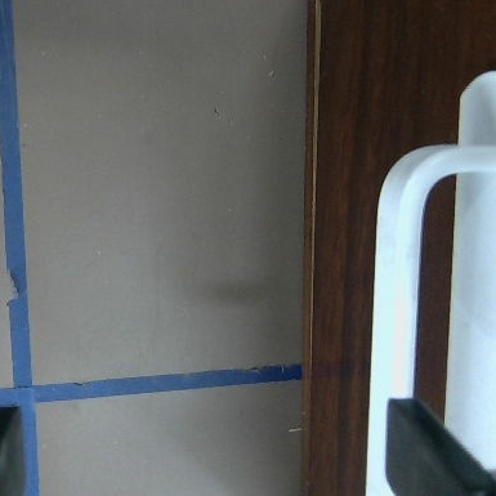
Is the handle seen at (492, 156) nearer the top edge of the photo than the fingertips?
Yes.
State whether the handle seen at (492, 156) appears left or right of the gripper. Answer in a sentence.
Horizontally, the handle seen at (492, 156) is offset from the gripper to the right.
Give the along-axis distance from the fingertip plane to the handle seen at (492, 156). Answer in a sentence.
Moving straight along its axis, the tool tip reaches the level of the handle seen at (492, 156) after 0.4 inches.
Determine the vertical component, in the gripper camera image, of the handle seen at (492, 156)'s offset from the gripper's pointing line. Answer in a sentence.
From the hand camera's perspective, the handle seen at (492, 156) is offset from the gripper centerline by 2.7 inches up.
